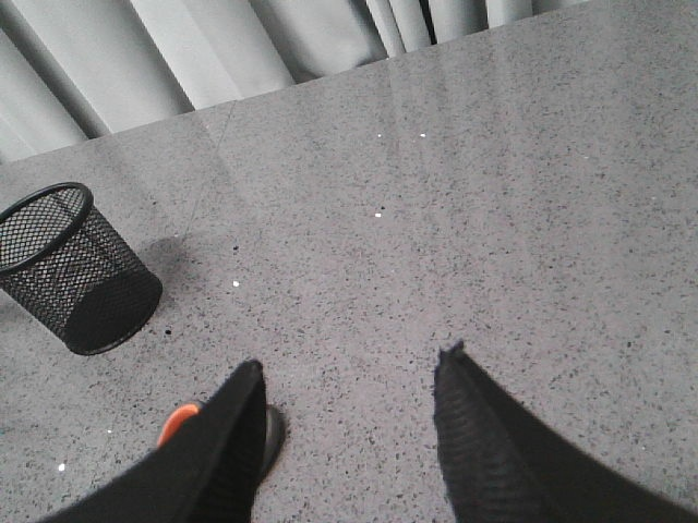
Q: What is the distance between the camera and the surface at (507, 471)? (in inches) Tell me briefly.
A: Somewhere near 2.8 inches.
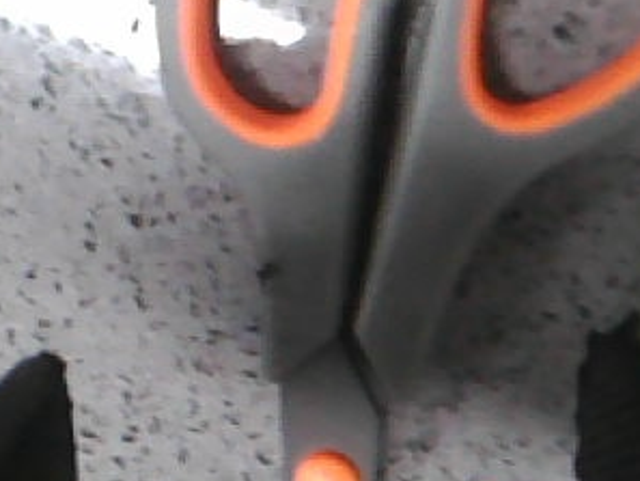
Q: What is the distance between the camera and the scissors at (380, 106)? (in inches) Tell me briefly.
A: Somewhere near 5.9 inches.
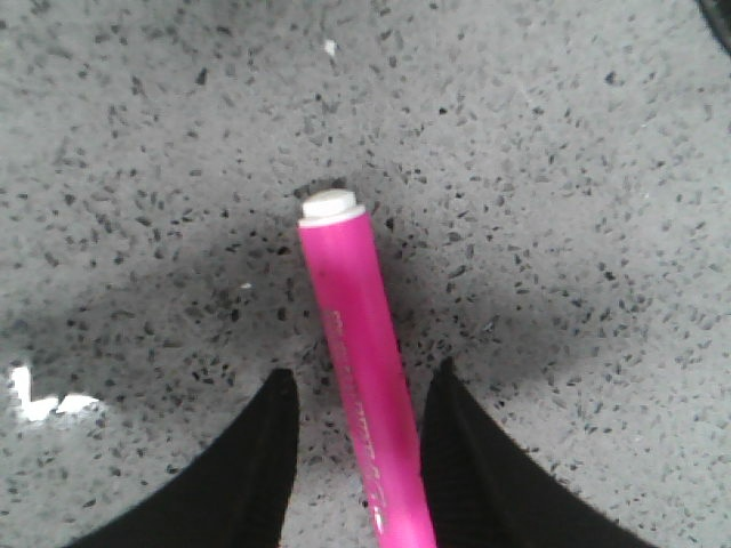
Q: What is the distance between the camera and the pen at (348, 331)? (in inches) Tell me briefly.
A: Somewhere near 4.8 inches.
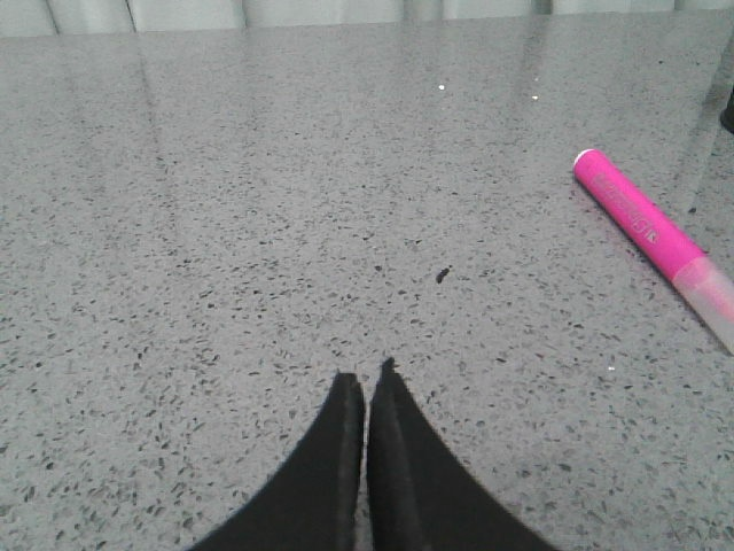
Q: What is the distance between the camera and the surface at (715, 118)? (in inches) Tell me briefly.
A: Somewhere near 13.6 inches.
